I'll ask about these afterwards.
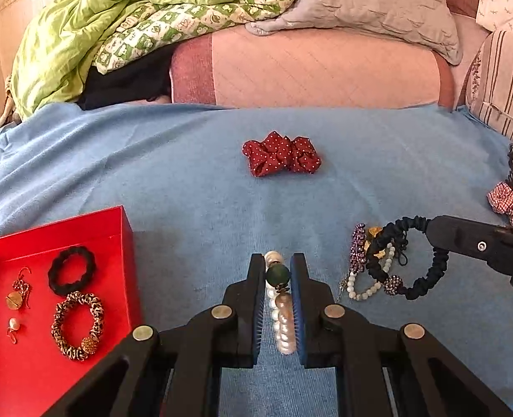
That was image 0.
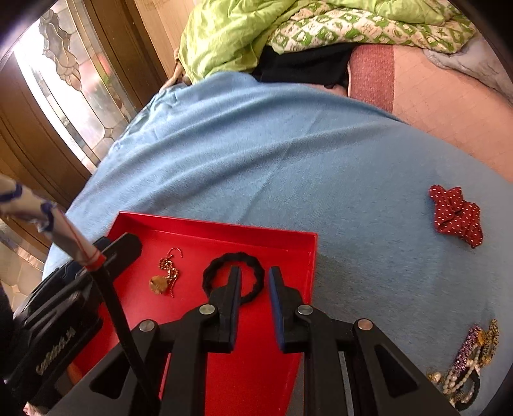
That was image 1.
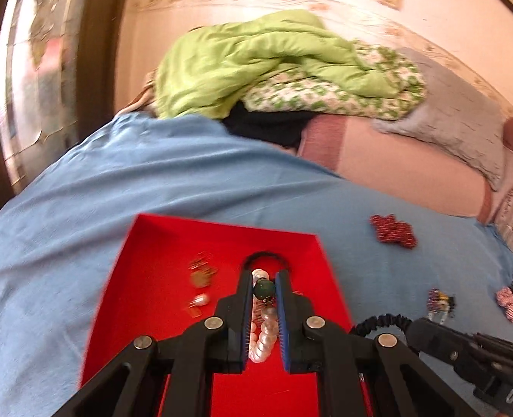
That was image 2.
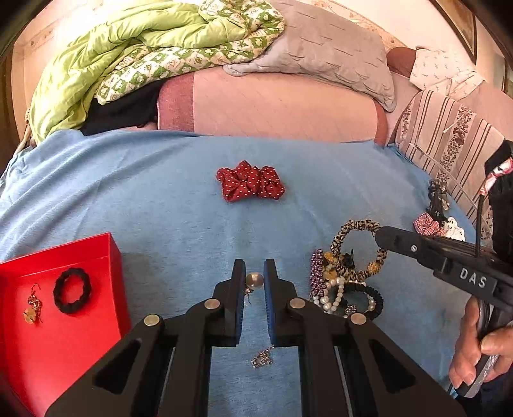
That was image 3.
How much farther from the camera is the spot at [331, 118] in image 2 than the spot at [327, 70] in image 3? 14.9 centimetres
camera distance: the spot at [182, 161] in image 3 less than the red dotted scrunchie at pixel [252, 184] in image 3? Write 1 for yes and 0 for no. 0
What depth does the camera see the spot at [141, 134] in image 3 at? 37.9 centimetres
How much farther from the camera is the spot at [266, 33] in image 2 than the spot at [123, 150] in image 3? 18.4 centimetres
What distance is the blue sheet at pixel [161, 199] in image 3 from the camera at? 26.3 centimetres
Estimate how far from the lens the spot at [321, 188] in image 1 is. 22.0 centimetres
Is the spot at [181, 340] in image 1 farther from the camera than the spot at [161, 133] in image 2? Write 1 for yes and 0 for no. 0
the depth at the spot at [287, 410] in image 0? 13.1 centimetres
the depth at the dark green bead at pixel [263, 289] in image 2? 11.3 centimetres
